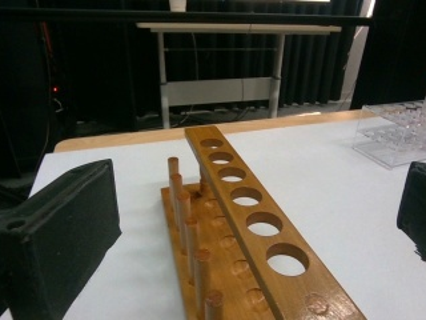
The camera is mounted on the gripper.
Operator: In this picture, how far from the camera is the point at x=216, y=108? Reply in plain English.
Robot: The point at x=216, y=108 lies at roughly 242.8 cm from the camera.
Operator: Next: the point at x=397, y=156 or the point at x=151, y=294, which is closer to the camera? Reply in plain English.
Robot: From the camera's viewpoint, the closer of the point at x=397, y=156 and the point at x=151, y=294 is the point at x=151, y=294.
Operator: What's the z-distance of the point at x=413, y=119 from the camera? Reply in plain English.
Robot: In camera coordinates, the point at x=413, y=119 has a depth of 40.1 cm.
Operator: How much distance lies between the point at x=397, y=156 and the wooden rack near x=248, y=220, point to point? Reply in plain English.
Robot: Measured in 3D, the distance from the point at x=397, y=156 to the wooden rack near x=248, y=220 is 36.4 cm.
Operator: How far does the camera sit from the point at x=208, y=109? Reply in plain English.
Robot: The point at x=208, y=109 is at a depth of 241.6 cm.
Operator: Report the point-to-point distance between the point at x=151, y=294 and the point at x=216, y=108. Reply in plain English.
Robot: The Euclidean distance from the point at x=151, y=294 to the point at x=216, y=108 measures 226.3 cm.
